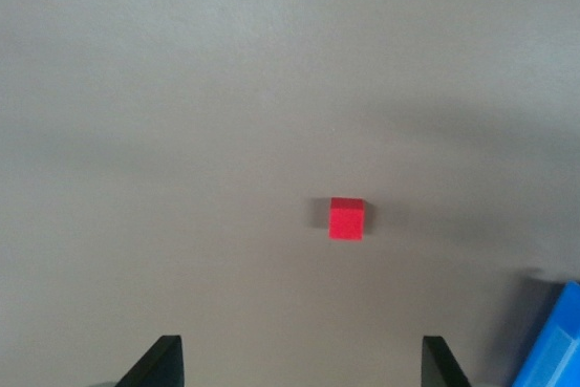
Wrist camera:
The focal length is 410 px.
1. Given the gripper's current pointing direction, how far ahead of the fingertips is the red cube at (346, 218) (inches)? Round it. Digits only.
10
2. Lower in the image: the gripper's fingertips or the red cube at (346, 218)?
the gripper's fingertips
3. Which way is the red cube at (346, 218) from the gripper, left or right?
right
